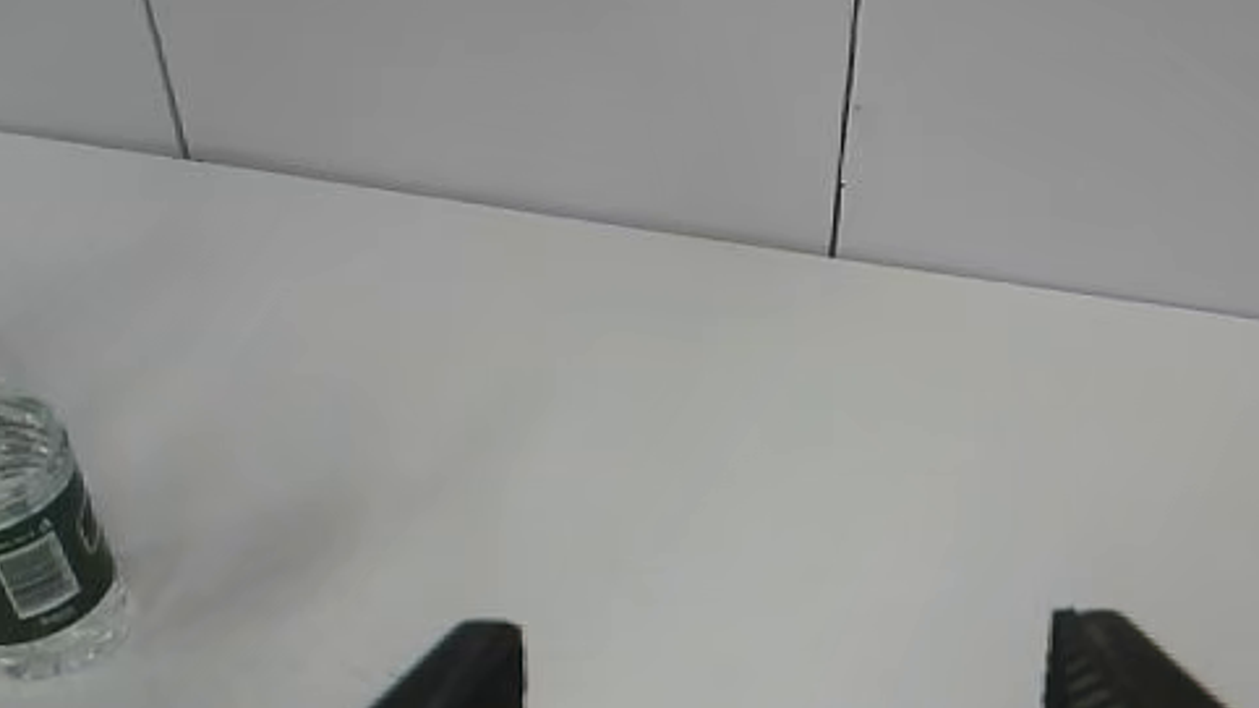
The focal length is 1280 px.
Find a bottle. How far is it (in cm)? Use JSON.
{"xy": [48, 610], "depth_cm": 45.7}
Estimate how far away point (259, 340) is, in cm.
63.9
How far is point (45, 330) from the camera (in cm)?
63.3
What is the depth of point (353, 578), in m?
0.523
